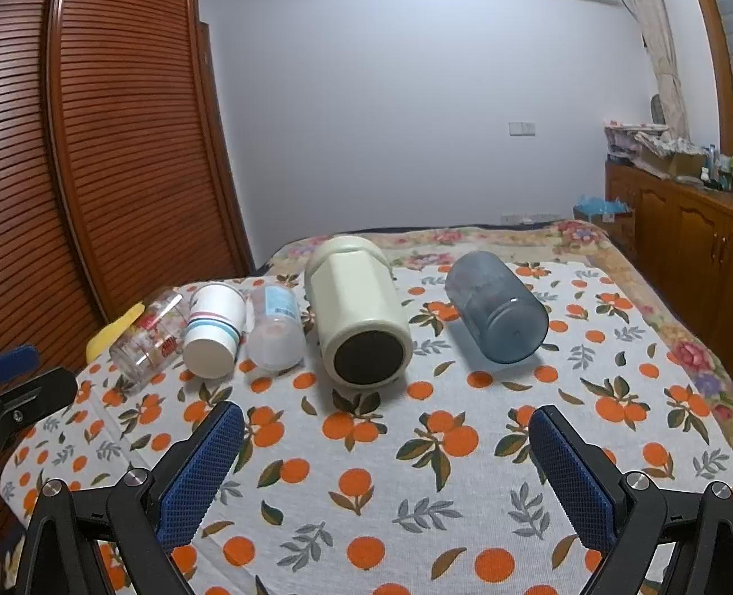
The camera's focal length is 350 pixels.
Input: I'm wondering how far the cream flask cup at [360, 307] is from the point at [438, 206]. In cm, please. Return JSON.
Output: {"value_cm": 204}
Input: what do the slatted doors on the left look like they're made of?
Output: reddish-brown wood
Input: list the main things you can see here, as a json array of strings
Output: ["cream bottle", "blue-grey translucent bottle", "clear plastic cup", "white paper cups with coloured stripes", "clear jar with red markings", "yellow object", "fruit print cloth", "gripper jaws", "slatted wooden doors", "wooden cabinet", "curtain", "wall switches"]
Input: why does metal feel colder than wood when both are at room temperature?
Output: metal conducts heat away from your skin faster than wood does.
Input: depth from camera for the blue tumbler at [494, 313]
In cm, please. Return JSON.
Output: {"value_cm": 25}
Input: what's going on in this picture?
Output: a gripper's jaws reach toward a row of cups and bottles lying on a cloth with an orange fruit print, in a room with a white wall and wooden cabinets.
